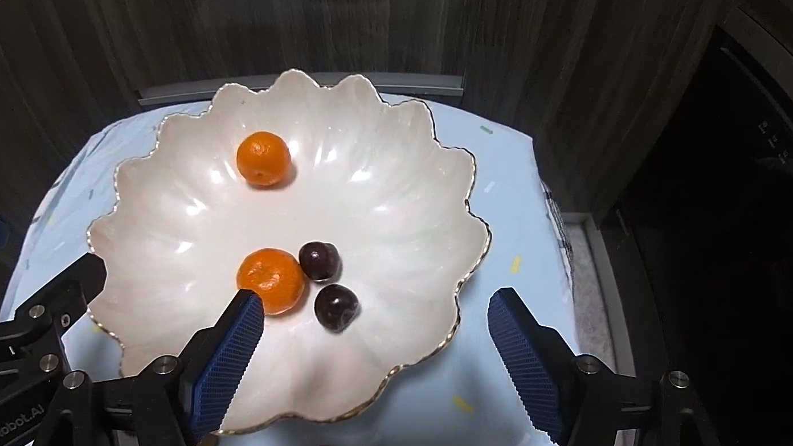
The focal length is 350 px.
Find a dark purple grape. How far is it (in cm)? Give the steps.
Position in the image: (336, 305)
Opposite edges: (318, 293), (352, 320)
Apparent size = √((352 - 318)² + (320 - 293)²) = 43 px
True size ≈ 2.8 cm
Distance = focal length · true size / apparent size = 350 · 2.8 / 43 = 22.8 cm
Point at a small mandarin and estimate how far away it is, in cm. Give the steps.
Position in the image: (264, 159)
Opposite edges: (263, 131), (263, 186)
Apparent size = 186 - 131 = 55 px
True size ≈ 4.7 cm
Distance = focal length · true size / apparent size = 350 · 4.7 / 55 = 29.9 cm
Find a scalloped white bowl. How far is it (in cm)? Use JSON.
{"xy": [375, 187], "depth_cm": 29.6}
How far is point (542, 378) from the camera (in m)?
0.071
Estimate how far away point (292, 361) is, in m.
0.211
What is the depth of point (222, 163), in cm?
30.5
